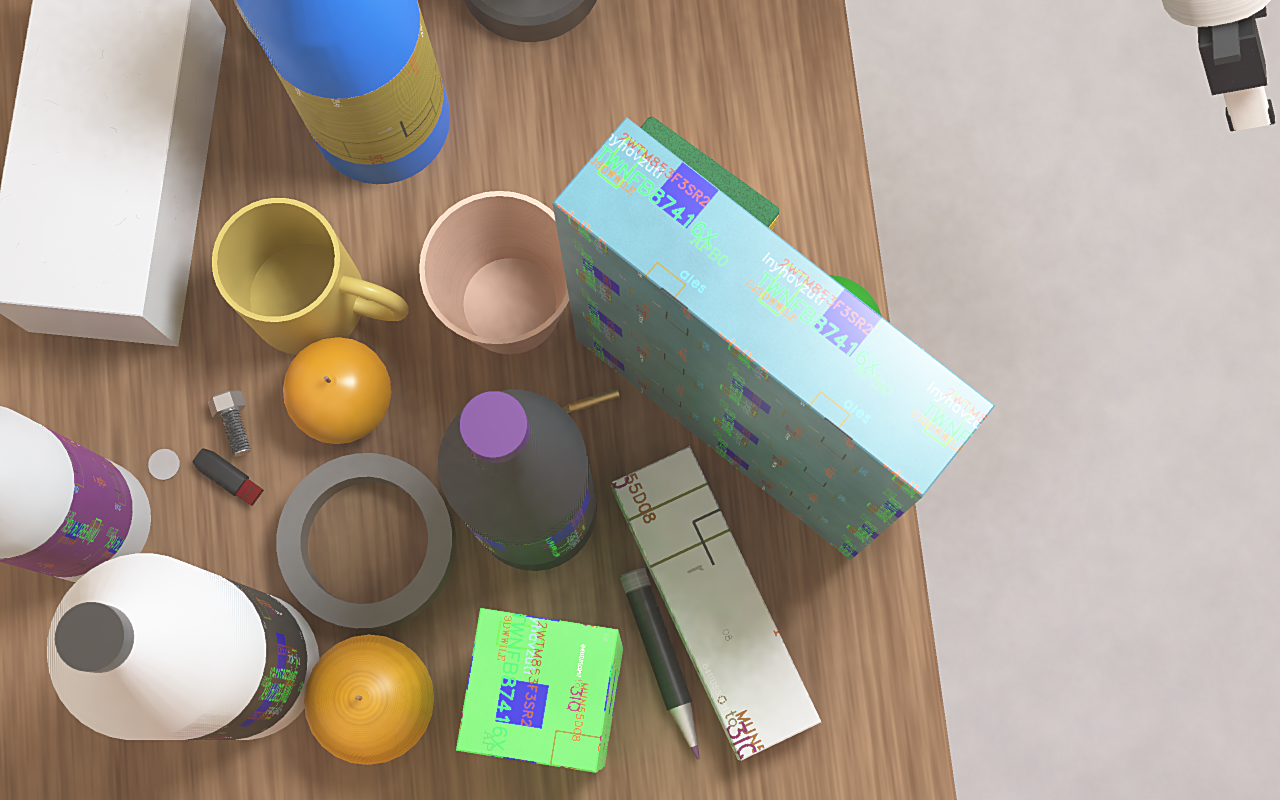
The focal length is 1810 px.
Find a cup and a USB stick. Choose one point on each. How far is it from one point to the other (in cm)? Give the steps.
Cup: at (496, 271), depth ≈ 112.7 cm
USB stick: at (227, 476), depth ≈ 109.8 cm
Gap across the image ≈ 20.5 cm
Depth gap = 112.7 - 109.8 = 2.9 cm
Total distance = sqrt(gap across the image^2 + depth gap^2) = sqrt(20.5^2 + 2.9^2) = 20.7 cm
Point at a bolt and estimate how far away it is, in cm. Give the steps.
Location: (231, 419)
Opposite edges: (223, 392), (241, 455)
Span in the image = sqrt((241 - 223)^2 + (455 - 392)^2) = 66 px
Physical span ≈ 4.0 cm
Depth = focal length * physical span / span in the image = 1810 * 4.0 / 66 = 109.7 cm
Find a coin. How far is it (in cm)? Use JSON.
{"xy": [164, 464], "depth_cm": 110.7}
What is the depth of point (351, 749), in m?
1.021
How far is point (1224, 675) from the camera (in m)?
1.783
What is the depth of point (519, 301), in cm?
112.3
